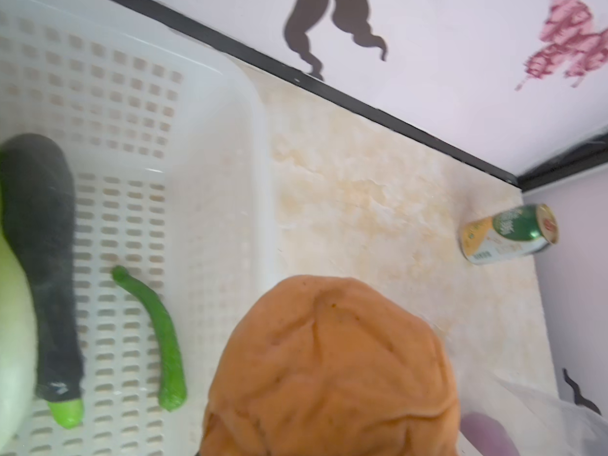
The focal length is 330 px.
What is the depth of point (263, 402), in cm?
6.1
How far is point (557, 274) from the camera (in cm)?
67.9
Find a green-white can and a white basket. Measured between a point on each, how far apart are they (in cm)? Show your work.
Green-white can: pixel (519, 232), depth ≈ 43.9 cm
White basket: pixel (148, 108), depth ≈ 22.5 cm
Gap across the image ≈ 39.3 cm
Depth gap = 43.9 − 22.5 = 21.4 cm
Distance = √(gap across the image² + depth gap²) = √(39.3² + 21.4²) = 44.7 cm
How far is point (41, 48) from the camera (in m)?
0.179
